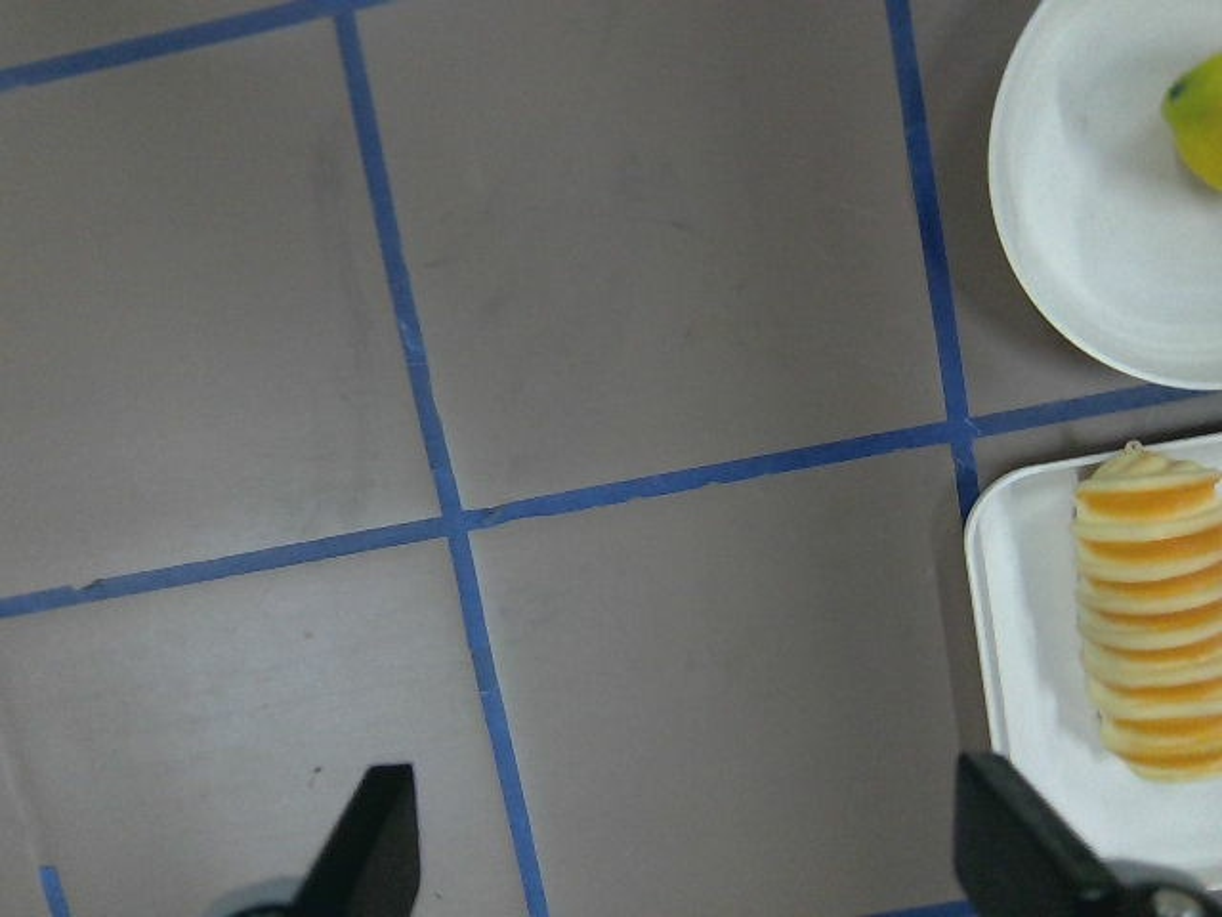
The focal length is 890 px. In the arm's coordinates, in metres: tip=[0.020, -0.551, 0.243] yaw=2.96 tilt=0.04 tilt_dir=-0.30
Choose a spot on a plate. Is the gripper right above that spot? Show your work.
Plate: pixel (1131, 816)
Spot straight below the gripper: (661, 522)
Gap right in the picture ≈ 0.224 m
Gap up in the picture ≈ -0.148 m
Picture right, in the arm's axes = (cos(yaw), sin(yaw)) = (cos(2.96), sin(2.96)) = (-0.984, 0.181)
Picture up, in the arm's axes = (-sin(yaw), cos(yaw)) = (-0.181, -0.984)
Move = gap right × picture right + gap up × picture up = 0.224 × (-0.984, 0.181) + (-0.148) × (-0.181, -0.984) = (-0.194, 0.186) m
Goal = tip + move = (0.020, -0.551) + (-0.194, 0.186) = (-0.174, -0.365) m
Length of the move = √((-0.194)² + 0.186²) = 0.269 m
Lined up (within 0.02 m)? 0.269 ≥ 0.02, so no
